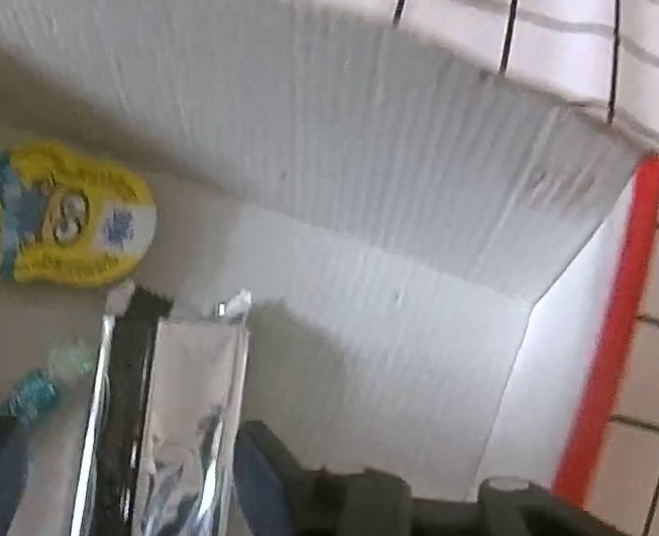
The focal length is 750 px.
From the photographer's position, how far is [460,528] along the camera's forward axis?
9.1 centimetres

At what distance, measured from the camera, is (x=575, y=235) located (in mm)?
198

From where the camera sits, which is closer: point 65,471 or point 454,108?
point 454,108

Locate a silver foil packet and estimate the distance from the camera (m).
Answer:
[169,463], 0.207 m

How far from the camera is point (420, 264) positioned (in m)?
0.252

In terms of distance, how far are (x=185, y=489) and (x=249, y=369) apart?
0.157ft

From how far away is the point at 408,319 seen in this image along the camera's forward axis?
9.71 inches

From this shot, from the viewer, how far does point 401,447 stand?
23.3cm

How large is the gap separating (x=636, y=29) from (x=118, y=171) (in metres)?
0.227

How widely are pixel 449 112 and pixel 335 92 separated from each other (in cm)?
3.0

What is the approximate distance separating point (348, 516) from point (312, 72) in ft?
0.406

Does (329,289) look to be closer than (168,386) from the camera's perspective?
No

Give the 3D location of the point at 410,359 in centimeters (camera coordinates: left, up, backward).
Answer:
(-2.7, -2.9, -24.2)

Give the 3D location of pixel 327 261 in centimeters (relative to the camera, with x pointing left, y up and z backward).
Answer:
(0.1, 0.2, -25.2)

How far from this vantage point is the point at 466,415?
23.7cm

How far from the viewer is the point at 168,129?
0.233 m

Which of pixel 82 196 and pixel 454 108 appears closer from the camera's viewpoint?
pixel 454 108

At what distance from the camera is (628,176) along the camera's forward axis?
0.164 m
